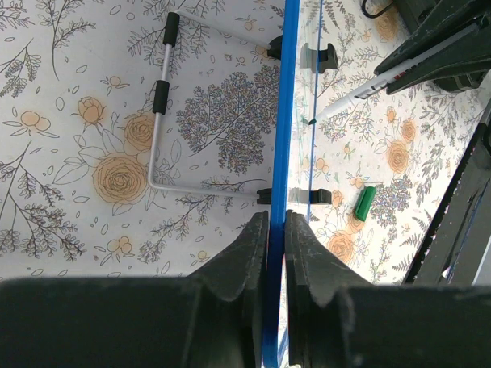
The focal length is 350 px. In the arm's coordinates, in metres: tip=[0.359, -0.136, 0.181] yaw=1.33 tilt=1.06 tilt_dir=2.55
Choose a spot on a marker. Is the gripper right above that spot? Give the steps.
Marker: pixel (358, 95)
Spot straight below the gripper: (177, 214)
Offset right in the image ~ 0.092 m
Offset up in the image ~ 0.085 m
Image right, in the arm's axes = (cos(yaw), sin(yaw)) = (cos(1.33), sin(1.33)) = (0.238, 0.971)
Image up, in the arm's axes = (-sin(yaw), cos(yaw)) = (-0.971, 0.238)
Move = offset right * image right + offset up * image up = 0.092 * (0.238, 0.971) + 0.085 * (-0.971, 0.238) = (-0.061, 0.110) m
New position = tip + move = (0.359, -0.136) + (-0.061, 0.110) = (0.298, -0.026) m
Distance to move = sqrt((-0.061)**2 + 0.110**2) = 0.126 m
Lined up (within 0.02 m)? 0.126 >= 0.02, so no
